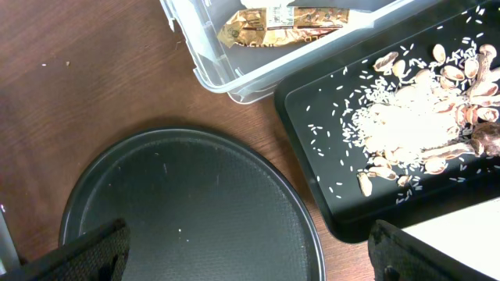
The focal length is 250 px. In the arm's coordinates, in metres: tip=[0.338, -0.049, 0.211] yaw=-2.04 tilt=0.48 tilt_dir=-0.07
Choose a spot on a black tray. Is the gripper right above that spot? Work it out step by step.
Black tray: pixel (208, 205)
Going straight down, the gripper lands at: (283, 170)
Offset right in the image: about -0.095 m
Offset up in the image: about -0.048 m
Image right, in the arm's axes = (cos(yaw), sin(yaw)) = (cos(-2.04), sin(-2.04)) = (-0.452, -0.892)
Image up, in the arm's axes = (-sin(yaw), cos(yaw)) = (0.892, -0.452)
Move = offset right * image right + offset up * image up = -0.095 * (-0.452, -0.892) + (-0.048) * (0.892, -0.452) = (0.000, 0.106) m
Goal = tip + move = (0.338, -0.049) + (0.000, 0.106) = (0.338, 0.057) m
Distance to move = sqrt(0.000^2 + 0.106^2) = 0.106 m
Lined up (within 0.02 m)? 0.106 >= 0.02, so no
